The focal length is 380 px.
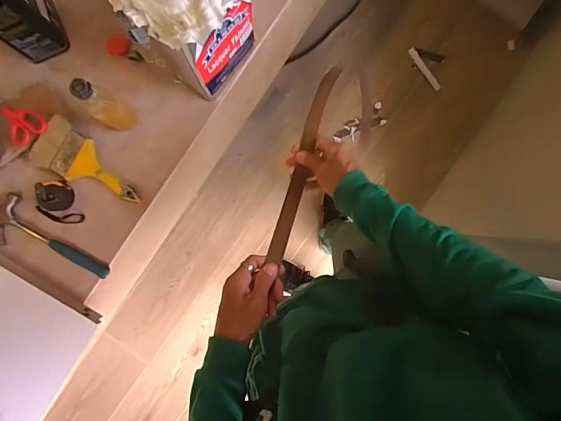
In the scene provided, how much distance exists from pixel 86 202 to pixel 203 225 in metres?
0.642

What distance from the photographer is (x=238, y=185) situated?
54.71 inches

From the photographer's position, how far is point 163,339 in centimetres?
137.0

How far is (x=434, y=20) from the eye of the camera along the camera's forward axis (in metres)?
1.390

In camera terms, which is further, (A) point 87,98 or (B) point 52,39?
(B) point 52,39

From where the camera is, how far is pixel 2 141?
75.8cm

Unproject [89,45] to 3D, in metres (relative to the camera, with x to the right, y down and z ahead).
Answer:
(-0.398, -0.342, 0.783)

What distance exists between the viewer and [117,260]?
0.781m

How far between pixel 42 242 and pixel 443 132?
4.351 ft

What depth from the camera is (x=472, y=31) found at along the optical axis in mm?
1392

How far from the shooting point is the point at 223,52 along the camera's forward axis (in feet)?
2.121

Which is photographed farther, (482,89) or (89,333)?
(482,89)

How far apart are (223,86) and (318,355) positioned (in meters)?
0.571

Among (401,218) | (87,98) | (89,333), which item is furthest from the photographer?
(89,333)

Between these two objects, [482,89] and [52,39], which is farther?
[482,89]

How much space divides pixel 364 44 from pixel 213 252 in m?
0.963

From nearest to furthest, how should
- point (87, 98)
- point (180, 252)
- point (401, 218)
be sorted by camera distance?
point (401, 218) → point (87, 98) → point (180, 252)

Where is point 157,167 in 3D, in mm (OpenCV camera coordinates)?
(-252, -89, 769)

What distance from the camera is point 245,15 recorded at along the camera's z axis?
63.6 cm

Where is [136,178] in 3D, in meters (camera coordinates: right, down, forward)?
(-0.292, -0.065, 0.762)

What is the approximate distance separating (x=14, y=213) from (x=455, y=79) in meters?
1.432

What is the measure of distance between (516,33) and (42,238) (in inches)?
65.21

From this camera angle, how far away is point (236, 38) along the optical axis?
2.165 ft
